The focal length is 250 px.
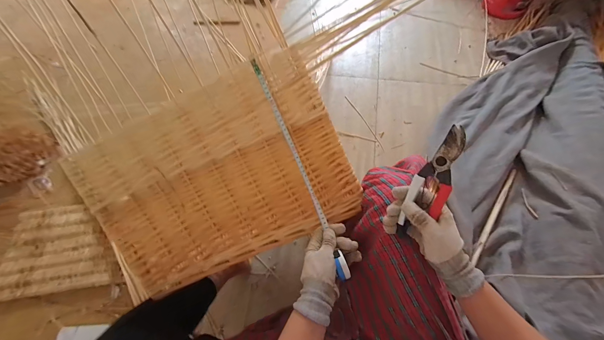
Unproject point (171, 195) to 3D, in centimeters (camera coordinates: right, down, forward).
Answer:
(-27.3, 5.2, 53.2)

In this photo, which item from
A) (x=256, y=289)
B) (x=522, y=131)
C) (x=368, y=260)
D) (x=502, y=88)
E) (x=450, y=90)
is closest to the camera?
(x=368, y=260)

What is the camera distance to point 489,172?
0.893 metres

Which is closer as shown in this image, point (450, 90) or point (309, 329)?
point (309, 329)

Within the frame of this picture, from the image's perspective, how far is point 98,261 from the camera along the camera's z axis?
914 millimetres

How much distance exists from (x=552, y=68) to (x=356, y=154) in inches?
37.18

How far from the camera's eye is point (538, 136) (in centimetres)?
102.7

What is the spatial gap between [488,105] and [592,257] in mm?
613

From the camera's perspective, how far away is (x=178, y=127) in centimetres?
50.9

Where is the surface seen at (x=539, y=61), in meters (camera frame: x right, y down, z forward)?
(1.015, -0.465, 1.086)

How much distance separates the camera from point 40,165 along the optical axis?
1.073 metres

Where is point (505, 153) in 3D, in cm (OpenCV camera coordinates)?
(74.2, -5.9, 92.6)

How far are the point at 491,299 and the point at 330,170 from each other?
0.332 metres

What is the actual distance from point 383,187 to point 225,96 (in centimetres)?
35.8

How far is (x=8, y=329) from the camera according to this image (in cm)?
82.6

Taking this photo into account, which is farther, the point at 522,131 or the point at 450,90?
the point at 450,90

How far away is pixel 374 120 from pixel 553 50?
2.683ft

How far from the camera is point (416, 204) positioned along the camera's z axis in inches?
16.26

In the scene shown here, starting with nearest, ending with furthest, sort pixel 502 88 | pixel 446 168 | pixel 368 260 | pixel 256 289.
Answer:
pixel 446 168 < pixel 368 260 < pixel 256 289 < pixel 502 88

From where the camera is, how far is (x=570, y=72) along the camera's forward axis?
45.15 inches

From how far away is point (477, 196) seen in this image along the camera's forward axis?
84.9 centimetres

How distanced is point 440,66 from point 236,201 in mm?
1271

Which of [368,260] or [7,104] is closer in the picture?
[368,260]
